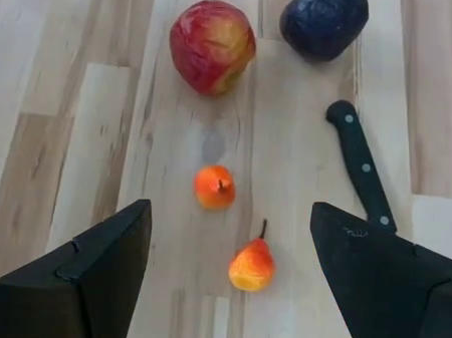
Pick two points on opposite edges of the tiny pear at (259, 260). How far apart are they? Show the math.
Physical size ≈ 2.4 cm
Edge pixels: (243, 247), (274, 272)
Size in the image = √((274 - 243)² + (272 - 247)²) = 40 px
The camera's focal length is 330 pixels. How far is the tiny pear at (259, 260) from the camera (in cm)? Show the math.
Depth = focal length · physical size / size in the image = 330 · 2.4 / 40 = 19.8 cm
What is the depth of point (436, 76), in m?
0.275
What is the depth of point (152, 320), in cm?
21.9
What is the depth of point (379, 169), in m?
0.253
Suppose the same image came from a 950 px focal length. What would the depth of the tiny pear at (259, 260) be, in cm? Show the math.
Depth = focal length · physical size / size in the image = 950 · 2.4 / 40 = 57.0 cm
